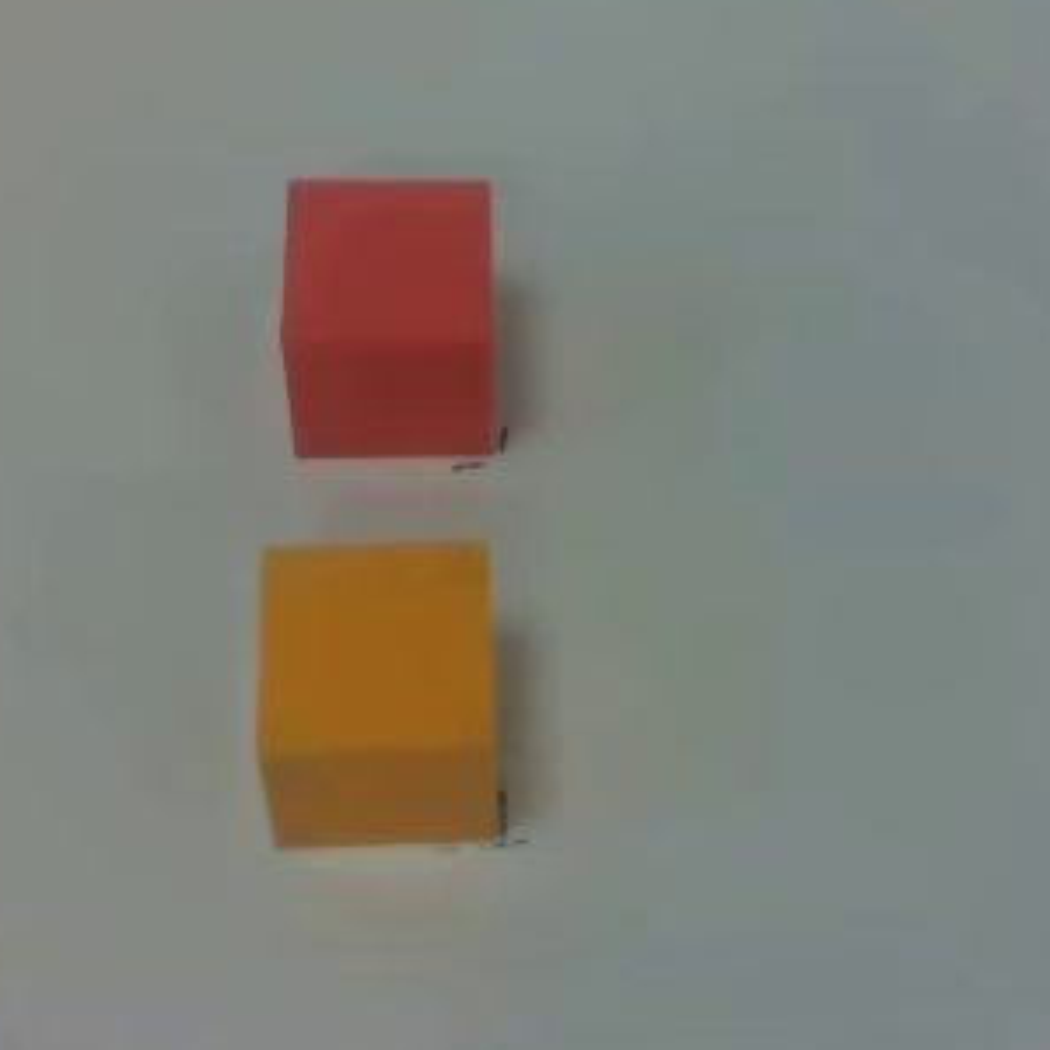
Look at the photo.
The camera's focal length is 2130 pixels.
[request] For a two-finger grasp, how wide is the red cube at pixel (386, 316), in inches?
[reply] Best guess: 1.6 in.
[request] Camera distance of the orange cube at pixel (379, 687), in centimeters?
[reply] It's about 36.5 cm away.
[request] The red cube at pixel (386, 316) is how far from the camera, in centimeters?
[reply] I'd estimate 41.1 cm.
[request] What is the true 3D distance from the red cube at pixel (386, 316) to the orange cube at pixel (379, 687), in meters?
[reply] The distance is about 0.082 m.
